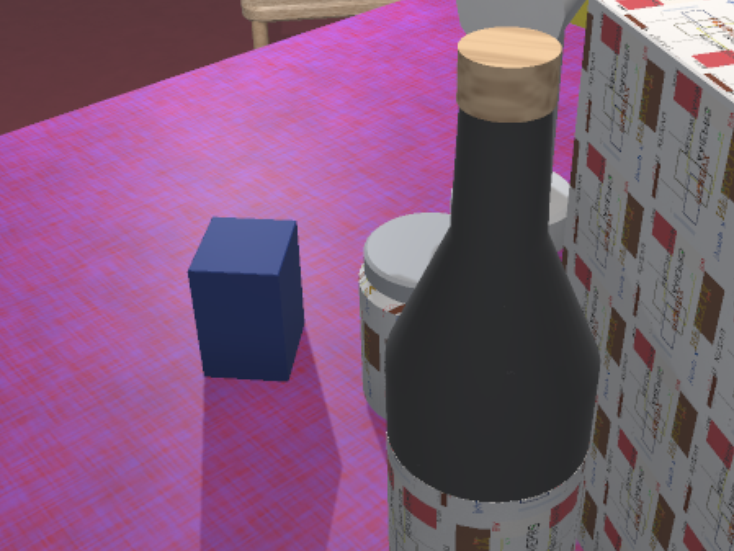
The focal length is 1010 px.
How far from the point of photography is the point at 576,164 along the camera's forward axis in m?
0.442

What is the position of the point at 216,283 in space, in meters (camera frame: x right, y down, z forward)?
(-0.088, 0.005, 0.591)

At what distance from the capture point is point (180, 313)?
2.265 ft

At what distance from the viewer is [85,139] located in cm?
90.1

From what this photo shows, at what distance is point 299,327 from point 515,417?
34.3 centimetres

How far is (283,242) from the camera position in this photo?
0.609 metres

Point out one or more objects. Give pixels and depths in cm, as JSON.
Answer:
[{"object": "block", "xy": [247, 298], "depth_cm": 59.4}, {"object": "bottle", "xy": [491, 386], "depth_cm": 32.7}]

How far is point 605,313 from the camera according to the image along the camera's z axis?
0.441 meters

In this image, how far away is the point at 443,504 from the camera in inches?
14.08

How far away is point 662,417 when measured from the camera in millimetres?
407

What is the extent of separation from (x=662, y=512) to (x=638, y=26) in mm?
198

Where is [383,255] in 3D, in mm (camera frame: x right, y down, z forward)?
(9, -11, 551)

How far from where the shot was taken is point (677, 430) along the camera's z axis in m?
0.397
